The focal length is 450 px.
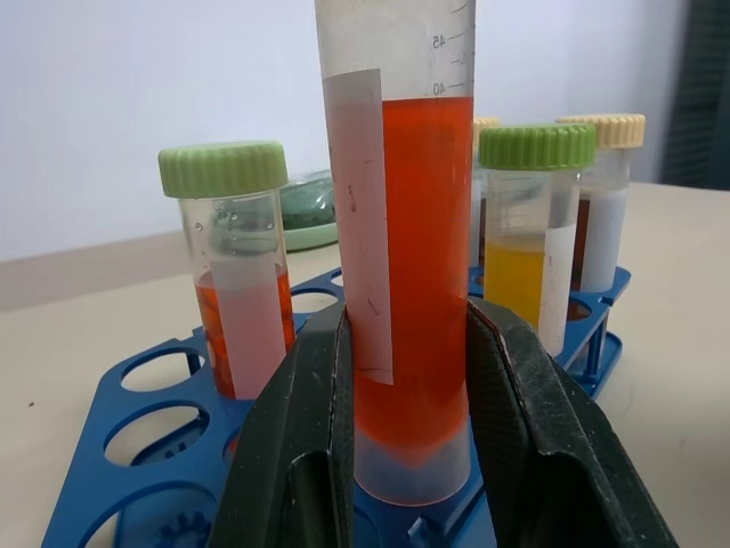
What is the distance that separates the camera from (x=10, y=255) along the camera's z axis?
0.483m

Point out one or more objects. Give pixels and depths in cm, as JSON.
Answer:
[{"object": "yellow tube", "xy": [519, 275], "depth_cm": 14.6}, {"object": "red tube", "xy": [416, 287], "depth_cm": 8.3}]

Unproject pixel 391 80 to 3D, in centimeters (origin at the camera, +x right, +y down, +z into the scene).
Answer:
(0.4, -3.2, 7.3)

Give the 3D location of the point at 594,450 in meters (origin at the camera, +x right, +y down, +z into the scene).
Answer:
(0.029, 0.022, 0.057)

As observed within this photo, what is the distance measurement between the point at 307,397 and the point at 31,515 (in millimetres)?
150

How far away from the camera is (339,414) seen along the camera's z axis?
6.7 centimetres

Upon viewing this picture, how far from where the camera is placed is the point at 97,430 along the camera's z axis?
13.0cm

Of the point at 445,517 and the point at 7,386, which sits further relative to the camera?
the point at 7,386

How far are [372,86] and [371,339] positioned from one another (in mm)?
46

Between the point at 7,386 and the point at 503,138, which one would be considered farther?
the point at 7,386

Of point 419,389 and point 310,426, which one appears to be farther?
point 419,389

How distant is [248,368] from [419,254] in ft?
0.250

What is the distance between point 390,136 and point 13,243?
0.563m

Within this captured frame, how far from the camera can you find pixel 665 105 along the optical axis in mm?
1035

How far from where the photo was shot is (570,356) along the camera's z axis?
153mm

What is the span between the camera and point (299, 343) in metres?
0.084

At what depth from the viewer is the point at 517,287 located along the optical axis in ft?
0.484

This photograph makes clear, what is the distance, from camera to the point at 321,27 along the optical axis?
7.9 centimetres
